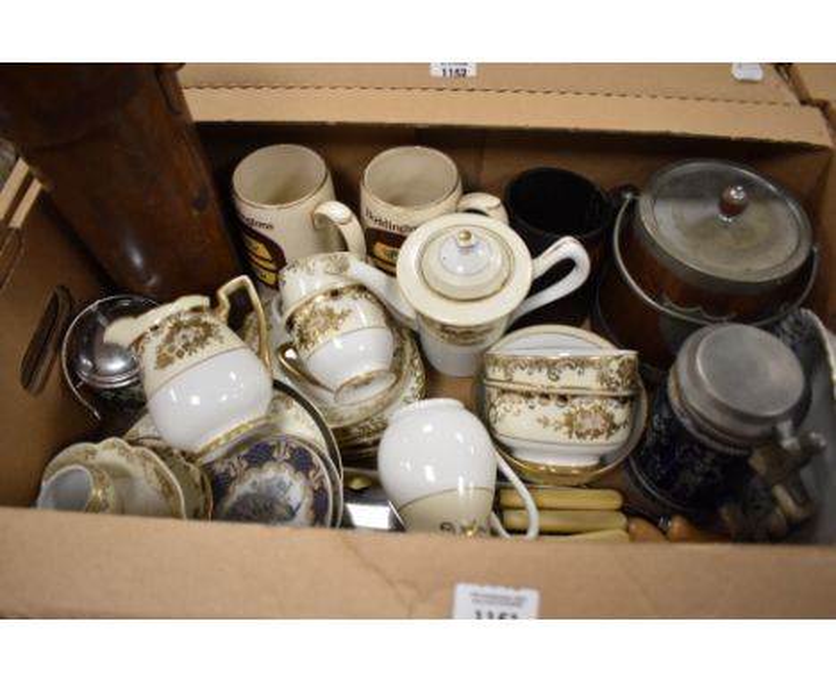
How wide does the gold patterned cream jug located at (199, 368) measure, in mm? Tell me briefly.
The gold patterned cream jug located at (199, 368) is roughly 100 millimetres across.
